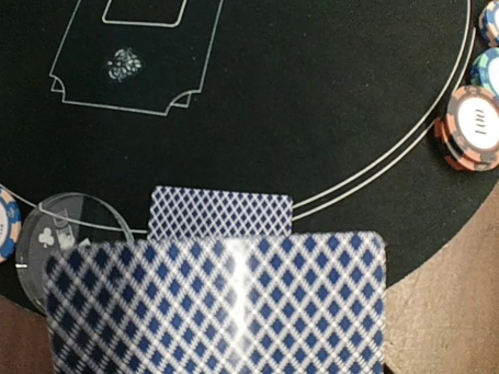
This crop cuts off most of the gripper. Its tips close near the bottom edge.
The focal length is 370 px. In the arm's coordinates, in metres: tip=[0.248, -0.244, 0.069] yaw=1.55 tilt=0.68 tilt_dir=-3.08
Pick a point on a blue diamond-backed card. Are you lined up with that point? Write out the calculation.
Blue diamond-backed card: at (211, 326)
Spot straight below the gripper: (242, 358)
Error right in the picture ≈ -0.002 m
Error up in the picture ≈ 0.017 m
Picture right, in the arm's axes = (cos(yaw), sin(yaw)) = (cos(1.55), sin(1.55)) = (0.021, 1.000)
Picture up, in the arm's axes = (-sin(yaw), cos(yaw)) = (-1.000, 0.021)
Move = error right · picture right + error up · picture up = -0.002 · (0.021, 1.000) + 0.017 · (-1.000, 0.021) = (-0.017, -0.002) m
Goal = tip + move = (0.248, -0.244) + (-0.017, -0.002) = (0.231, -0.246) m
Distance to move = √((-0.017)² + (-0.002)²) = 0.017 m
Lined up (within 0.02 m)? 0.017 < 0.02, so yes
